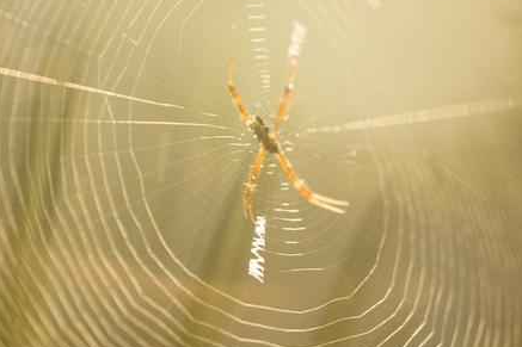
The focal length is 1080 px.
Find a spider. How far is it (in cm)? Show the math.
Pixel: (274, 138)
Edge pixels: (255, 217), (293, 24)
Size in pixels = √((293 - 255)² + (217 - 24)²) = 197 px
True size ≈ 3.5 cm
Distance = focal length · true size / size in pixels = 1080 · 3.5 / 197 = 19.2 cm
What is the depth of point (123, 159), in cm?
16.4
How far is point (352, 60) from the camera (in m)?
0.182
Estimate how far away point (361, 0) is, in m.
0.176
